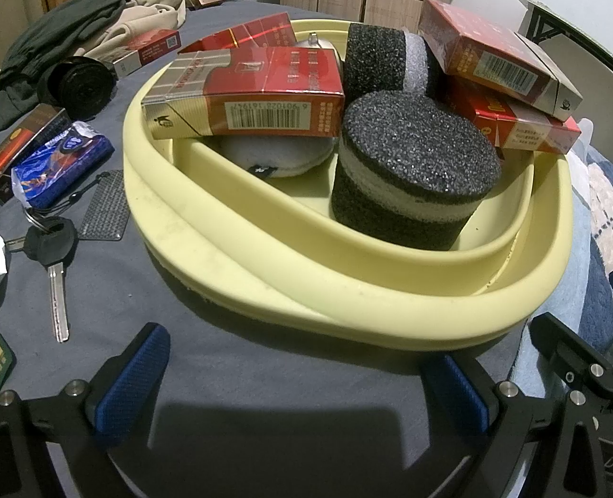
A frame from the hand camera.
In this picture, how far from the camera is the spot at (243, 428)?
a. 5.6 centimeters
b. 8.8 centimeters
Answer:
b. 8.8 centimeters
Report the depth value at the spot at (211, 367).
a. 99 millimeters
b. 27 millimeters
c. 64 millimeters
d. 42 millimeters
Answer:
a. 99 millimeters
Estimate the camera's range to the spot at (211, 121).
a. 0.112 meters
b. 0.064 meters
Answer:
a. 0.112 meters
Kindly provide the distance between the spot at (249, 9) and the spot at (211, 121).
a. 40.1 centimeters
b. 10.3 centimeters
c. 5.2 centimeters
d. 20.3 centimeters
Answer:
a. 40.1 centimeters
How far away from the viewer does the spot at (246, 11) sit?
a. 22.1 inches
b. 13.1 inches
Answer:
b. 13.1 inches
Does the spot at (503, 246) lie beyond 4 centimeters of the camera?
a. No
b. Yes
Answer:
b. Yes
